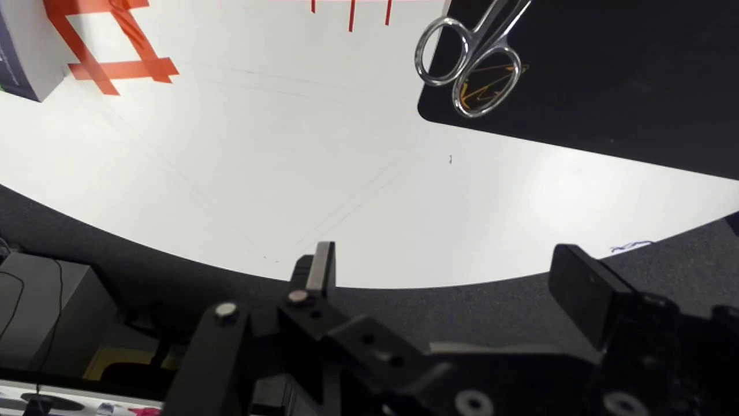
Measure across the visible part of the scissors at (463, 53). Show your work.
Real span ~ 9.1 cm
Opposite edges: (416, 48), (520, 61)
Span in pixels = sqrt((520 - 416)**2 + (61 - 48)**2) = 105 px
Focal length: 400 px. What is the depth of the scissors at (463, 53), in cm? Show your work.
Distance = focal length * real span / span in pixels = 400 * 9.1 / 105 = 34.7 cm
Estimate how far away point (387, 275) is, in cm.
65.0
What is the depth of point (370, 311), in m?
2.400
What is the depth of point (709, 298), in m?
1.912
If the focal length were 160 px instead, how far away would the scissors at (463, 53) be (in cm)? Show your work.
Distance = focal length * real span / span in pixels = 160 * 9.1 / 105 = 13.9 cm
